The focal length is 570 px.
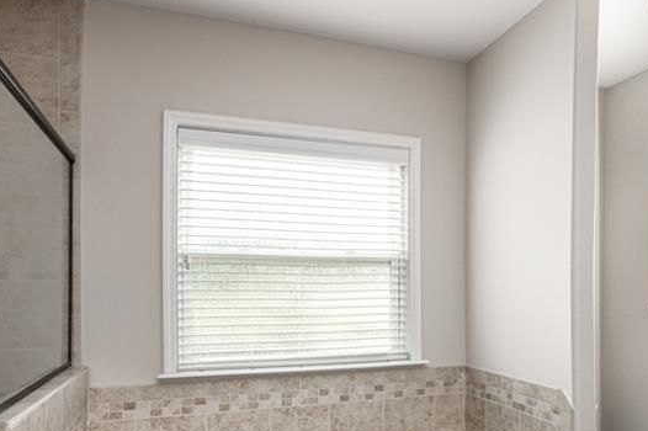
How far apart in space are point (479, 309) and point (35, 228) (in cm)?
203

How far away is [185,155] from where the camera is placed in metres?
2.78

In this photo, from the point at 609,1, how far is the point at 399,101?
108 cm

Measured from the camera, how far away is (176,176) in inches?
108

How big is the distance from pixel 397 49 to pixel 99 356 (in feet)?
6.94

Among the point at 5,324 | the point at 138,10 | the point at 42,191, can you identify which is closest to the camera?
the point at 5,324

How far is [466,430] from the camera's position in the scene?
291 cm

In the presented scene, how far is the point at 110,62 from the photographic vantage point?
2.74 m

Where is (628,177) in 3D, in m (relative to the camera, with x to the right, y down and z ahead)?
(1.80, -0.22, 3.21)

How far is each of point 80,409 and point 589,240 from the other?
221 centimetres

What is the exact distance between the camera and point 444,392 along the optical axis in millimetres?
2939

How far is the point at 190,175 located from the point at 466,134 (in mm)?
1495

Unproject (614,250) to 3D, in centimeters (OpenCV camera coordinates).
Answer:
(177, 21, 327)

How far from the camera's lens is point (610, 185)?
3352mm

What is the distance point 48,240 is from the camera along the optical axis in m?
2.21

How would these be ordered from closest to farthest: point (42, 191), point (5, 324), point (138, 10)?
point (5, 324) < point (42, 191) < point (138, 10)

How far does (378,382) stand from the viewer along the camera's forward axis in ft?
9.35

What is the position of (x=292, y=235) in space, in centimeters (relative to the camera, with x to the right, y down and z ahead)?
(-14, 11, 285)

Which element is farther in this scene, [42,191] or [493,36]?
[493,36]

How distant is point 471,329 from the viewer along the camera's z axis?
297 centimetres

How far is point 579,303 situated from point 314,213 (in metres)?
1.34

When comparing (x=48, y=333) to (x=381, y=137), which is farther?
(x=381, y=137)

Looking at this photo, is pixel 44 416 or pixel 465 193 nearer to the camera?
pixel 44 416
